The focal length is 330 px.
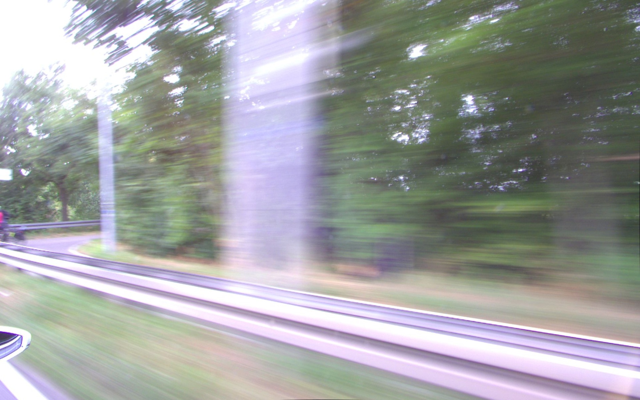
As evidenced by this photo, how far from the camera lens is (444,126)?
29.6 feet

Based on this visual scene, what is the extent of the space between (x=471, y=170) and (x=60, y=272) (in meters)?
7.92

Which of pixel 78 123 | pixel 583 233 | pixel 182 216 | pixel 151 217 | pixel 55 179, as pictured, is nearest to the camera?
pixel 583 233

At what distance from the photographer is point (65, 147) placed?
42.5ft

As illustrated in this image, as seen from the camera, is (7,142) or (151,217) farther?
(7,142)

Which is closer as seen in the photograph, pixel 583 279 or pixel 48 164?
pixel 583 279

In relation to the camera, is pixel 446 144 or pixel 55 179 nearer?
pixel 446 144

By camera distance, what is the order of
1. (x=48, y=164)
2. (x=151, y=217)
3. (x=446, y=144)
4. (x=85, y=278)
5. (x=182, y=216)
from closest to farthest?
(x=85, y=278)
(x=446, y=144)
(x=182, y=216)
(x=151, y=217)
(x=48, y=164)

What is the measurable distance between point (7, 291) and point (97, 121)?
9.75 metres

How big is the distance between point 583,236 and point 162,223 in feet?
37.0

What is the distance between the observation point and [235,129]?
752 centimetres

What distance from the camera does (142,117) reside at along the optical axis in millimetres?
7668

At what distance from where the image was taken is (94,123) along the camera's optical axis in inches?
538

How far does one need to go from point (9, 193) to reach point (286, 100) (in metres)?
23.6

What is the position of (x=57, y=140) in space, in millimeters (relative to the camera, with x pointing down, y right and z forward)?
(-2432, -10066, 12551)

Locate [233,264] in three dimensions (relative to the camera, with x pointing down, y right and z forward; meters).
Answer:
(1.30, -2.03, 7.65)

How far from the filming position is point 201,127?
24.9 feet

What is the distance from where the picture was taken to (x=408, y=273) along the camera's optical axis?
77.3 ft

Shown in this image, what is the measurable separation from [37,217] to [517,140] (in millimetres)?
24394

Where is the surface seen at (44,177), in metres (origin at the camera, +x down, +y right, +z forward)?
(-1.77, -17.54, 20.82)

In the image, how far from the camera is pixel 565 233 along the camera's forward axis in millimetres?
7106

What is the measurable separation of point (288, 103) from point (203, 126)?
18.2ft

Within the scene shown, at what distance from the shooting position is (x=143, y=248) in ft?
38.1
